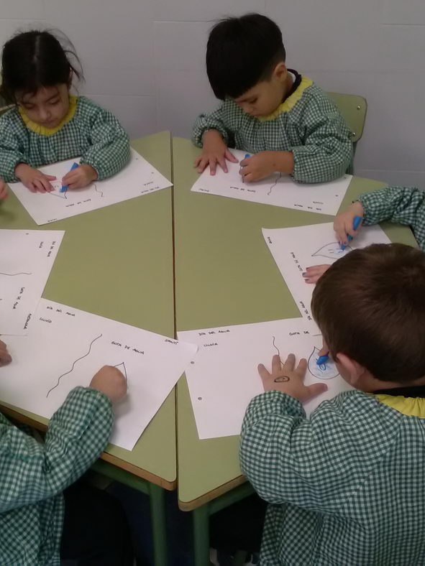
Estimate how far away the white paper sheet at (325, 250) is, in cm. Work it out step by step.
Opposite edges: (264, 240), (390, 240)
Actual span ≈ 31.8 cm
Span in the image = 390 − 264 = 126 px
Focal length ≈ 550 px
Depth = focal length × actual span ÷ span in the image = 550 × 31.8 ÷ 126 = 138.8 cm
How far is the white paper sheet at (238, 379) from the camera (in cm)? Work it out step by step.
Opposite edges: (194, 421), (350, 388)
Actual span ≈ 31.1 cm
Span in the image = √((350 − 194)² + (421 − 388)²) = 159 px
Depth = focal length × actual span ÷ span in the image = 550 × 31.1 ÷ 159 = 107.6 cm
